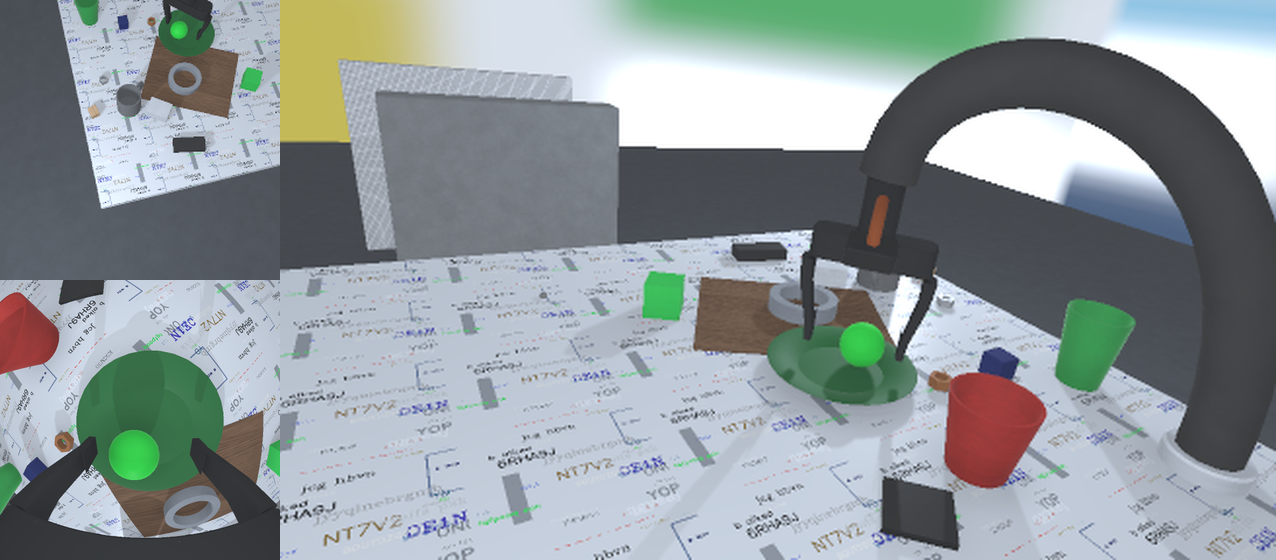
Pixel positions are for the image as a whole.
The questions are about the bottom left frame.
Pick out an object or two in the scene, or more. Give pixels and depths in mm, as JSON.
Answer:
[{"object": "ball", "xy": [133, 455], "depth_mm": 128}, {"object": "tile", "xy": [80, 290], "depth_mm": 123}, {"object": "cup", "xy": [29, 340], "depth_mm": 91}, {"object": "plate", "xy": [154, 409], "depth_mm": 170}, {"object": "block", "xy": [34, 469], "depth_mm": 181}, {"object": "nut", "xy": [61, 444], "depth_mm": 187}]

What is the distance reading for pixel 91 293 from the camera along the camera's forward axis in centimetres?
12.5

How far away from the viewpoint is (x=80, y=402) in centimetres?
15.8

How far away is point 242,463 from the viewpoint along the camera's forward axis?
197 millimetres

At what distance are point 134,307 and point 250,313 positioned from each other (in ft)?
0.596

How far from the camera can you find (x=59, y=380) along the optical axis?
0.166 metres

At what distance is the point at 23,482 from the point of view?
22.8cm

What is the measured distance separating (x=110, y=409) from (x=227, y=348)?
0.177m

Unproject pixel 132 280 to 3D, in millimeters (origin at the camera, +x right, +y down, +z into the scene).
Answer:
(-13, -188, 124)

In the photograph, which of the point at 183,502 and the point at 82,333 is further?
the point at 183,502

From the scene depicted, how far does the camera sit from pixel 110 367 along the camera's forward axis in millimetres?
147

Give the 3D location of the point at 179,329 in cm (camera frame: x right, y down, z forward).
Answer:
(4.8, -11.2, 14.5)

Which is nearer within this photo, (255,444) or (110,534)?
(255,444)

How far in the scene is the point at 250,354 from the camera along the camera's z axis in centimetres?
14.7

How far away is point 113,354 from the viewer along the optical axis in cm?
15.7

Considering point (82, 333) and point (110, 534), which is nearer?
point (82, 333)

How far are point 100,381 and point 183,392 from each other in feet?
0.319

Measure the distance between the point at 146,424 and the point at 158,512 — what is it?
0.598 ft
